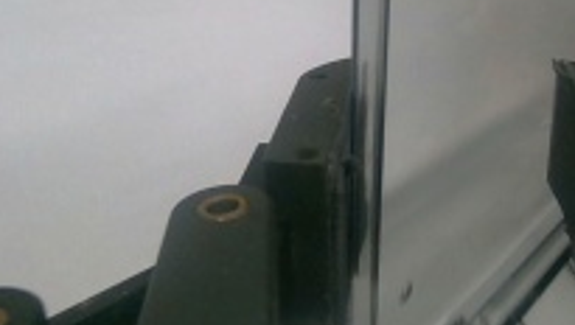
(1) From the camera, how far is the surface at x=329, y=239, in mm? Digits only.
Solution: 78
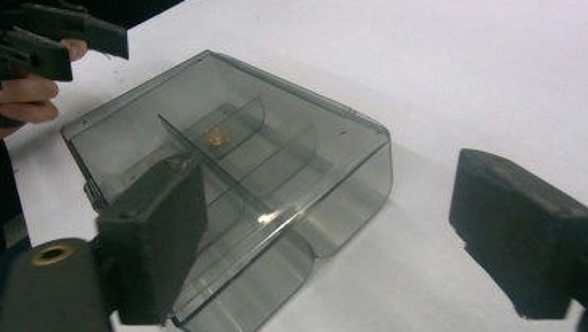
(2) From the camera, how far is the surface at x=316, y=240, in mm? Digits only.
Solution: 170
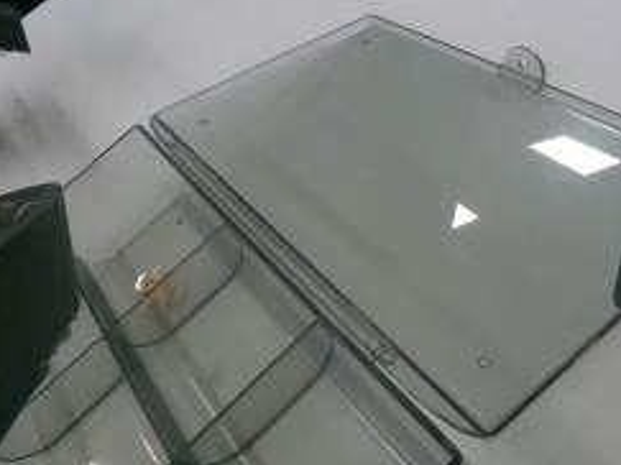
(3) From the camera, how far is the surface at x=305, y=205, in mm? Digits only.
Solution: 232
